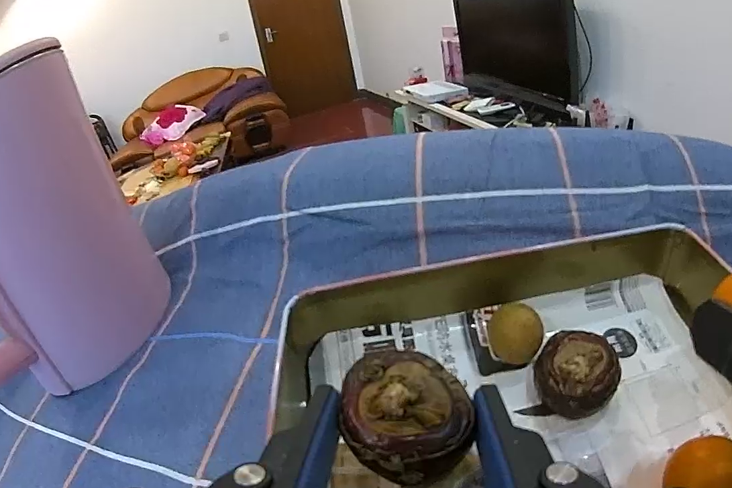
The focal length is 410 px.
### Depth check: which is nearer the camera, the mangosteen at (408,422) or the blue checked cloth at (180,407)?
mangosteen

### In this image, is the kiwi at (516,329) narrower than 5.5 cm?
Yes.

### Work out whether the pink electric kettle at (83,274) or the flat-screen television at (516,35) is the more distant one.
flat-screen television

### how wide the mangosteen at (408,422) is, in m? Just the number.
0.041

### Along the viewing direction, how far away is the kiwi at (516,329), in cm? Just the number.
17.1

